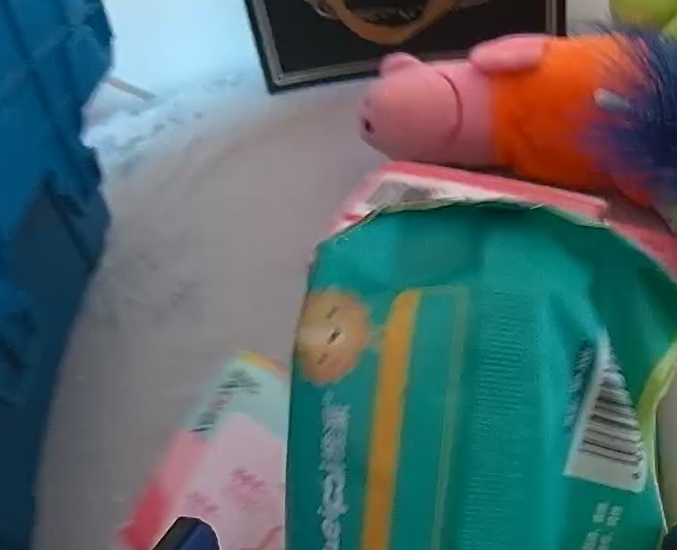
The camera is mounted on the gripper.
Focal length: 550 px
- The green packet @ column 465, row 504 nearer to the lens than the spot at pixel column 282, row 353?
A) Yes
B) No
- A
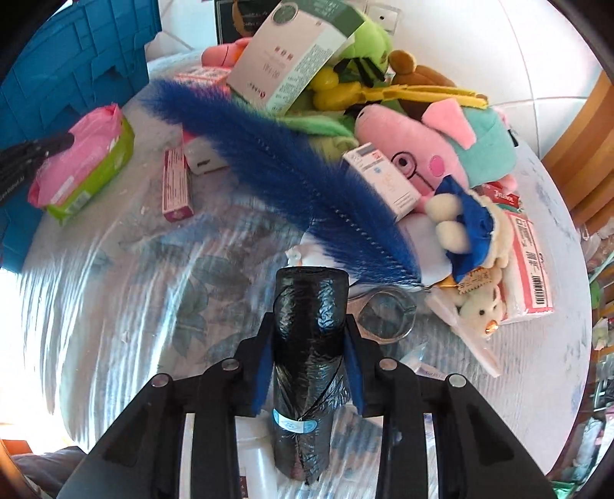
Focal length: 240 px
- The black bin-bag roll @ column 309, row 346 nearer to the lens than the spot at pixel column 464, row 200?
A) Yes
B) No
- A
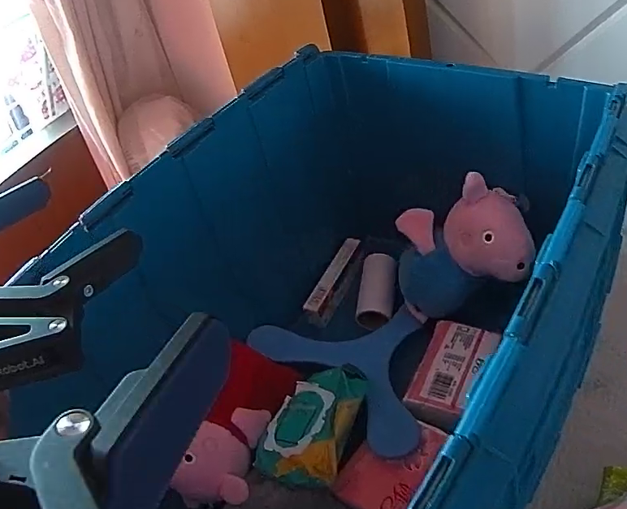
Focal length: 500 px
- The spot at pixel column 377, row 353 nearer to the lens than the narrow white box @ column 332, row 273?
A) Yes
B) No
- A
